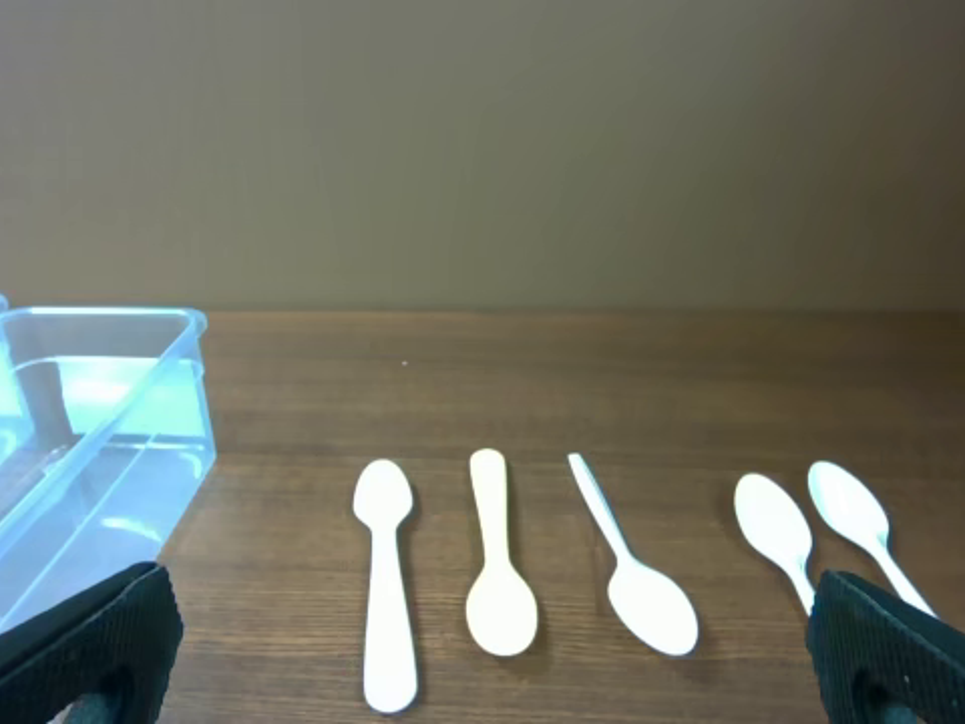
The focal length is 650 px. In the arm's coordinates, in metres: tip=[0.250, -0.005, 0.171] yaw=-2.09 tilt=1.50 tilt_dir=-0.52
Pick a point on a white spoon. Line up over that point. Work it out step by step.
White spoon: pixel (648, 600)
Going straight down, the gripper lands: below the image
Offset right in the image ≈ 0.078 m
Offset up in the image ≈ 0.160 m
Image right, in the arm's axes = (cos(yaw), sin(yaw)) = (cos(-2.09), sin(-2.09)) = (-0.496, -0.868)
Image up, in the arm's axes = (-sin(yaw), cos(yaw)) = (0.868, -0.496)
Move = offset right × image right + offset up × image up = 0.078 × (-0.496, -0.868) + 0.160 × (0.868, -0.496) = (0.100, -0.147) m
Goal = tip + move = (0.250, -0.005) + (0.100, -0.147) = (0.350, -0.152) m
Distance to move = √(0.100² + (-0.147)²) = 0.178 m
Lined up to begin with (within 0.02 m)? 0.178 ≥ 0.02, so no
